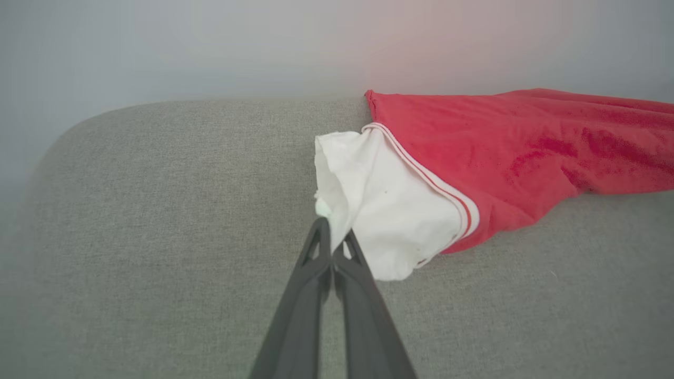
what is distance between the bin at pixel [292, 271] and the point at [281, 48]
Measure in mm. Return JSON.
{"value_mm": null}
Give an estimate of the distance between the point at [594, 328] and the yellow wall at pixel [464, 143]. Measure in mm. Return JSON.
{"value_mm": null}
If I drew a straight line from the point at [219, 275] to the point at [519, 138], how long would it be? Measure in mm. Return JSON.
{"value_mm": 286}
Do you see a wall anywhere? Return JSON.
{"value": true}
So how far away from us is the point at [105, 245] in this picture? Measure in mm. Return JSON.
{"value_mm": 199}
